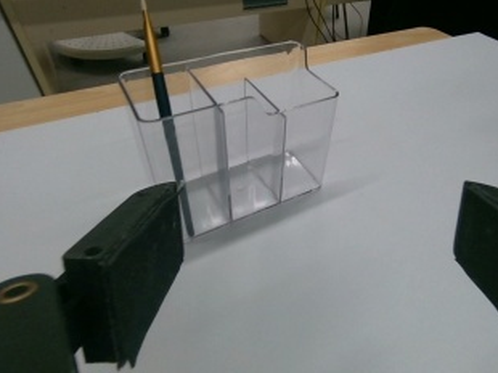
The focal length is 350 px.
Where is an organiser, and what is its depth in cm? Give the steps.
Position in the image: (243, 134)
Endpoints: (147, 158), (338, 93)
Apparent span = sqrt((338 - 147)**2 + (158 - 93)**2) = 202 px
True span ~ 12.6 cm
Depth = focal length * true span / apparent span = 350 * 12.6 / 202 = 21.8 cm
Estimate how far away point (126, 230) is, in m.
0.070
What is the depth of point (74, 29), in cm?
116.3
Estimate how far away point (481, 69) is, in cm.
48.2
